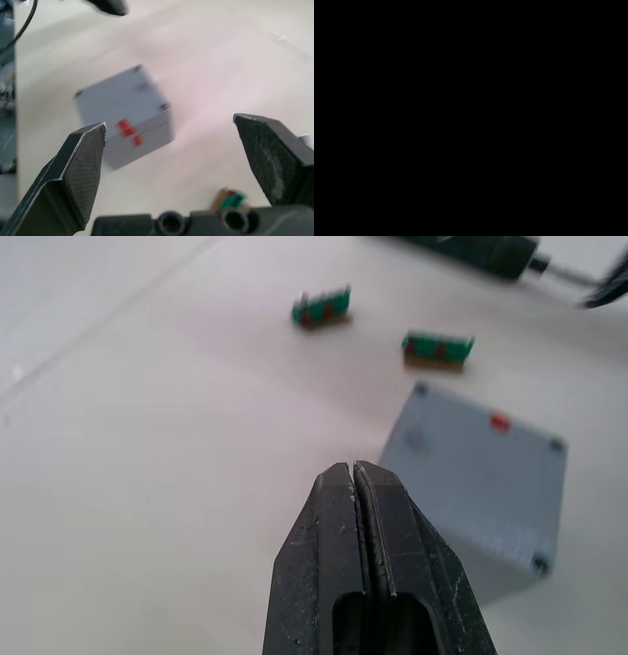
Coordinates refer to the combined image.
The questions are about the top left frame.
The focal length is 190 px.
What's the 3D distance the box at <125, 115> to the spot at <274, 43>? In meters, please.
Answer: about 0.267 m
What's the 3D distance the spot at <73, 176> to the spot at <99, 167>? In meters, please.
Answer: about 0.026 m
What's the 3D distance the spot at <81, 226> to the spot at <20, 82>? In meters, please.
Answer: about 0.336 m
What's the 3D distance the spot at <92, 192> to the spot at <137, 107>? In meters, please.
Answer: about 0.104 m
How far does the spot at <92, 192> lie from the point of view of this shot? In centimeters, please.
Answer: about 7.8 cm
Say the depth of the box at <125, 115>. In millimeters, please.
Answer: about 170 mm
